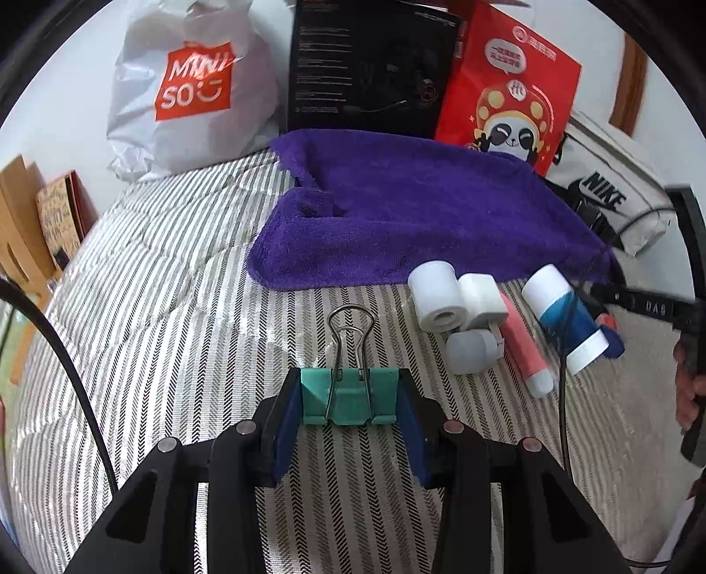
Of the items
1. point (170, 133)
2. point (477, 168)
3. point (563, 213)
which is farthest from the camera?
point (477, 168)

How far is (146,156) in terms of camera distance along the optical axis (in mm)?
214

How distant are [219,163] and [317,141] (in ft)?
0.414

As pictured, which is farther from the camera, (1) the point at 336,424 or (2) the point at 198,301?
(2) the point at 198,301

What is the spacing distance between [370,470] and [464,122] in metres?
0.403

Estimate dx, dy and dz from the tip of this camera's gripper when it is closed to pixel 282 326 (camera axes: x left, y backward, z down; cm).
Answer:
(3.5, -1.3, -2.4)

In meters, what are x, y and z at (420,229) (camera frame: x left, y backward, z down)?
(-0.042, -0.149, -0.045)

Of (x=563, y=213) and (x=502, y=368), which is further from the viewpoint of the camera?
(x=563, y=213)

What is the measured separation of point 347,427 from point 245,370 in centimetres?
5.7

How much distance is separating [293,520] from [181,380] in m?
0.087

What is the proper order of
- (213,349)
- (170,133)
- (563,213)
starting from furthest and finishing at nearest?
(563,213) > (170,133) > (213,349)

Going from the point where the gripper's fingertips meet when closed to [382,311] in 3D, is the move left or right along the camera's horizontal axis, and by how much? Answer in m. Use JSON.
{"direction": "right", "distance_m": 0.020}

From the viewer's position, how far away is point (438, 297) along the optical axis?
0.450 ft

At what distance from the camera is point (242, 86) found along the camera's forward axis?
0.195 meters

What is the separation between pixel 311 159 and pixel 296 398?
0.754ft

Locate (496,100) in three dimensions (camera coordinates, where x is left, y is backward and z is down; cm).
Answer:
(-20.7, -25.4, -29.0)

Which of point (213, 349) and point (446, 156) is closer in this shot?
point (213, 349)

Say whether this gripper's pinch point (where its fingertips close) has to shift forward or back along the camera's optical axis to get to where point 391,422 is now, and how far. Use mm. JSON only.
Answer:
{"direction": "back", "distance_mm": 23}

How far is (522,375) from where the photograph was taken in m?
0.134

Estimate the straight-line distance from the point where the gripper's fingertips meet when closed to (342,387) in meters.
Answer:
0.025

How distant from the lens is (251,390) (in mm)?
119

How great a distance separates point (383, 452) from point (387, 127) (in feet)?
1.214

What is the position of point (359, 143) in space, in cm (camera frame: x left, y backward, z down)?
(-1.3, -27.5, -19.0)

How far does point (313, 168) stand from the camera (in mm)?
228

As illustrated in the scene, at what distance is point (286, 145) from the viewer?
24.0 centimetres

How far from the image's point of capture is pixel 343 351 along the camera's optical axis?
0.452 feet

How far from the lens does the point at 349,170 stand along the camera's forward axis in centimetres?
26.2
